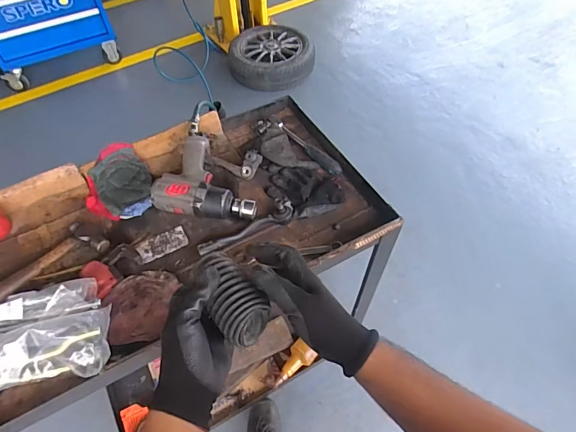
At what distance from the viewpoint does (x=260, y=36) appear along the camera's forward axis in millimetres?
2701

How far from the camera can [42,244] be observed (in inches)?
30.72

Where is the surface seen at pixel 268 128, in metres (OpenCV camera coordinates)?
(-0.049, -0.219, 0.955)

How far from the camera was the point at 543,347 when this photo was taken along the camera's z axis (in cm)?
147.1

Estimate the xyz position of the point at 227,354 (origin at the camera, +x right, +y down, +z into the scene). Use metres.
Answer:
(-0.069, 0.158, 0.440)

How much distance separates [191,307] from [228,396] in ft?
3.33

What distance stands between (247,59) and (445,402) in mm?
2474

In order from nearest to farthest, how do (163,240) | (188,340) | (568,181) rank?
(188,340), (163,240), (568,181)

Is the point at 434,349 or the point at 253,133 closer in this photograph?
the point at 253,133

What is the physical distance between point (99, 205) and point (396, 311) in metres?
1.17

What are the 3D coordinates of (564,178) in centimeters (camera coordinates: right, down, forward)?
(138.2, -18.8, 191.8)

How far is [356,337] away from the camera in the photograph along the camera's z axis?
0.40 metres

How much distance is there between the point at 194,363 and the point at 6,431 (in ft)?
1.34

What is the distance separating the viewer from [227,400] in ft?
4.19

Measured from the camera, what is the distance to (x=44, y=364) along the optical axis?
0.61 m

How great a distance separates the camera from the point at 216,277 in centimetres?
43.0

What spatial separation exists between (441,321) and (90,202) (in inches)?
51.84

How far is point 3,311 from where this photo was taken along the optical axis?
0.64m

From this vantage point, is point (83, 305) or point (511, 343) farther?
point (511, 343)

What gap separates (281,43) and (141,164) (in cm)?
202.5

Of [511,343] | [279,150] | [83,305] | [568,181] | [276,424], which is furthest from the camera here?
[568,181]

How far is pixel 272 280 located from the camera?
0.40 metres

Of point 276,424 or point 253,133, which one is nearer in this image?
point 253,133
